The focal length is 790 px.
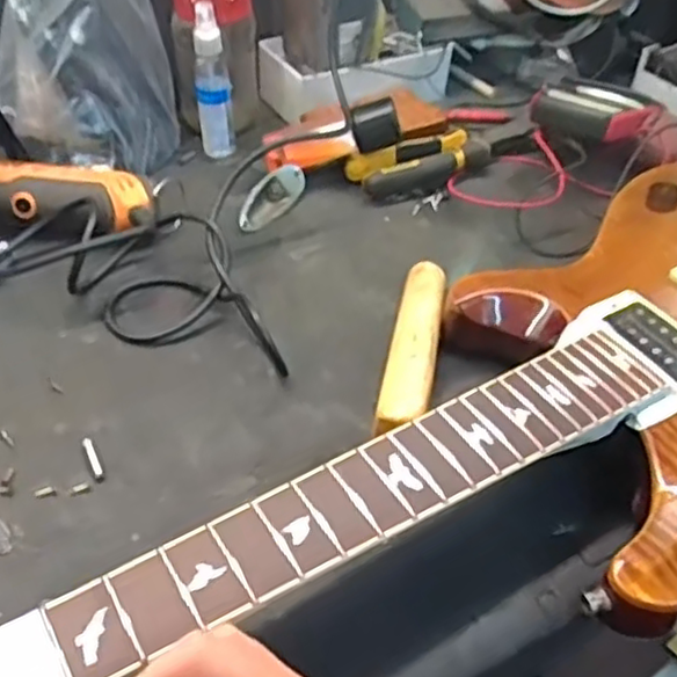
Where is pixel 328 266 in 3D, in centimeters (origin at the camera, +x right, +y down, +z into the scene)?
(-0.8, -5.7, 62.6)

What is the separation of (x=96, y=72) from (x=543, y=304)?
410 mm

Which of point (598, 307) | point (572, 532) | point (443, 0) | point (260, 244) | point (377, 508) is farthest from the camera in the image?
point (443, 0)

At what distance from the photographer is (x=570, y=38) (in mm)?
813

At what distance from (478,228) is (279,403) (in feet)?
0.847

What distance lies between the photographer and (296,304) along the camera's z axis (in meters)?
0.592

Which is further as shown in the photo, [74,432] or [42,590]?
[74,432]

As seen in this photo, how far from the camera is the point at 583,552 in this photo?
0.457 meters

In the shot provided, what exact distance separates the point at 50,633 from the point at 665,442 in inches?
13.04

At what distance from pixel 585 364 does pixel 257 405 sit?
0.208m

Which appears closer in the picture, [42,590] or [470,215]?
[42,590]

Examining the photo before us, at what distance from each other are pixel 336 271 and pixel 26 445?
0.261 meters

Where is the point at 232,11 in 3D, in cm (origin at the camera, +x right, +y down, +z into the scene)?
(-9.2, -28.3, 68.6)

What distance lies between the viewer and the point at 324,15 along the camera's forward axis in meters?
0.707

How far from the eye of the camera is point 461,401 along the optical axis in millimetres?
445

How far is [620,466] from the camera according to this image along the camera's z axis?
47.4cm

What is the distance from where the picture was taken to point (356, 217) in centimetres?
67.6

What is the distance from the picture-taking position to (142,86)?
69.8cm

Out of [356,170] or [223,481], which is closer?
[223,481]

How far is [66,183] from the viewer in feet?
2.026

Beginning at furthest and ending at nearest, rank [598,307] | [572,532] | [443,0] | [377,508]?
[443,0] → [598,307] → [572,532] → [377,508]

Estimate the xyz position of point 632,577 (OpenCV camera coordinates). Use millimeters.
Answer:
(144, 117, 389)

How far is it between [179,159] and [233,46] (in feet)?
0.368
